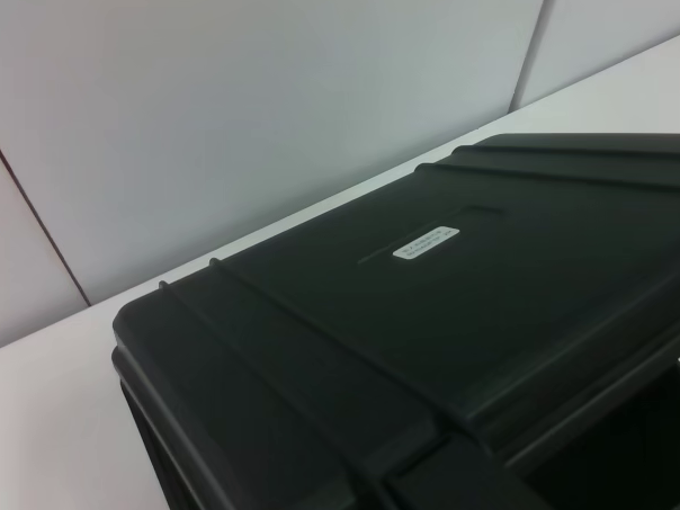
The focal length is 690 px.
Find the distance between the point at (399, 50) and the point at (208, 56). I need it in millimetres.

Approx. 146 mm

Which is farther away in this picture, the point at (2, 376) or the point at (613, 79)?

The point at (613, 79)

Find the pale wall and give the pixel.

(257, 108)

